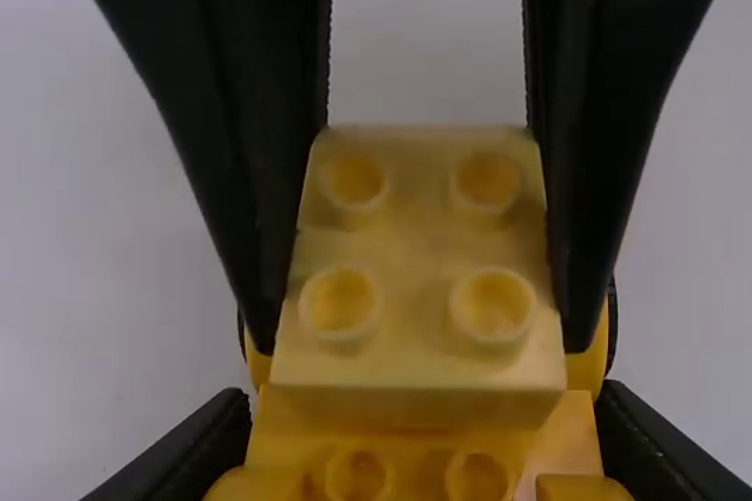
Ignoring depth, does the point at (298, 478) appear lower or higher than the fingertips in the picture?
The point at (298, 478) is lower in the picture.
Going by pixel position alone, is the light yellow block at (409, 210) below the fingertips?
No.
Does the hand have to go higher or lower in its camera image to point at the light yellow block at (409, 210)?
Looks like up.
